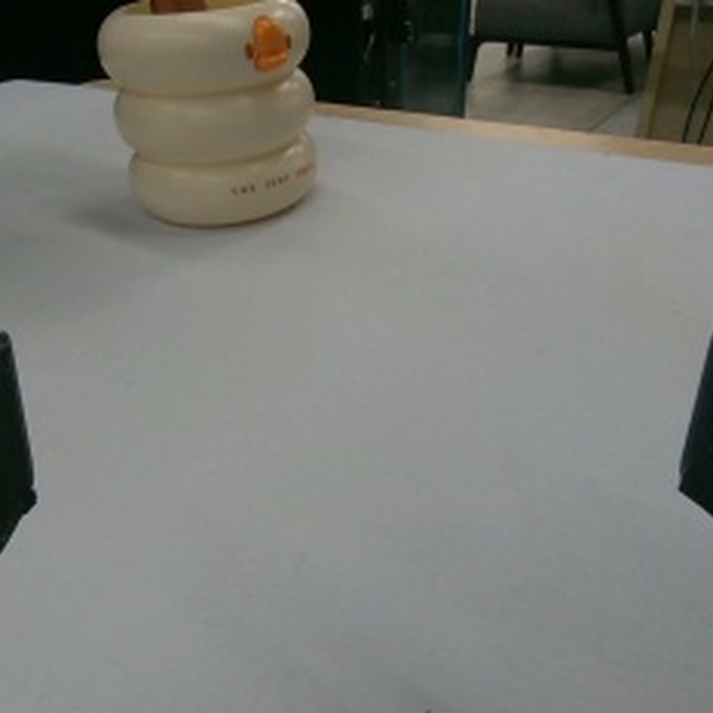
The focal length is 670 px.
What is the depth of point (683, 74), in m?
1.317
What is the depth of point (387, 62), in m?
1.617
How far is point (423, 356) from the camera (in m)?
0.239
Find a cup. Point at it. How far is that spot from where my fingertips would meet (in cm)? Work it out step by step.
Where the fingertips would meet: pixel (360, 405), depth: about 11.2 cm
Cup: pixel (209, 117), depth: about 30.8 cm
Forward = object depth - fingertip depth = 30.8 - 11.2 = 19.6 cm
Right of the fingertips: about -5.4 cm
Down from the fingertips: about -12.2 cm
Distance = sqrt(forward^2 + right^2 + down^2) = sqrt(19.6^2 + (-5.4)^2 + (-12.2)^2) = 23.7 cm
